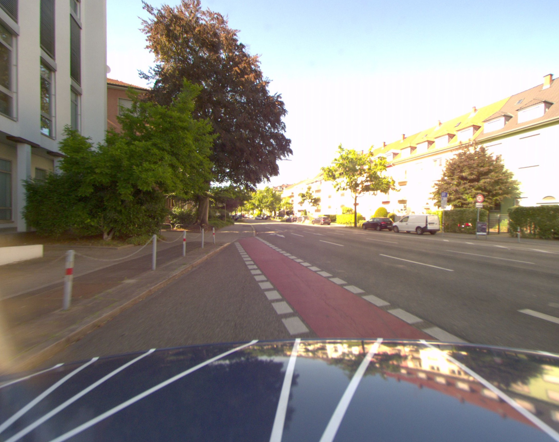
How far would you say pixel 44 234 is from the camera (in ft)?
31.8

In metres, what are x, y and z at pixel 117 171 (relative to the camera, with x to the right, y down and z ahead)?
(-5.55, -1.73, 8.90)

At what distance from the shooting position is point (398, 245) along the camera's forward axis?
487 inches

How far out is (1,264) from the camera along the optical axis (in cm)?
667

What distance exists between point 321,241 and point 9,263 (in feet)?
40.7

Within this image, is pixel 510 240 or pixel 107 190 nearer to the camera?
pixel 107 190

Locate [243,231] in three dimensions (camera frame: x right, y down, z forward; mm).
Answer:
(-3247, 936, 22977)

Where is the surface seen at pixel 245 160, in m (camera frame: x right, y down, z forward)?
(-2.33, -4.29, 17.51)

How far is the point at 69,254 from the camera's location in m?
9.27

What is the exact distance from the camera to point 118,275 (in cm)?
672

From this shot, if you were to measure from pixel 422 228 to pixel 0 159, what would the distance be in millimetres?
25745

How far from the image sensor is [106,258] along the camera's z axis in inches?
348

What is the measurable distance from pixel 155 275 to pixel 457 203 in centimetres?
2761

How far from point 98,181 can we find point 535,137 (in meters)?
33.8

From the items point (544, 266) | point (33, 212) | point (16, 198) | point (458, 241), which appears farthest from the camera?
point (458, 241)

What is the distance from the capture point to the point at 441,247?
37.3 feet

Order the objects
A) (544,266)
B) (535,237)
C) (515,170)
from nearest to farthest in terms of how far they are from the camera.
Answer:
(544,266), (535,237), (515,170)

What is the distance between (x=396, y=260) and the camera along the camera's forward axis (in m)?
8.45

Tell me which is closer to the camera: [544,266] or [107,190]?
[544,266]

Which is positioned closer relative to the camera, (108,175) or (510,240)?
(108,175)

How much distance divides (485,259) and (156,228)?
14894 millimetres

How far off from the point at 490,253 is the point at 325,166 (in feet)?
79.1

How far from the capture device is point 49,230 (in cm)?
956
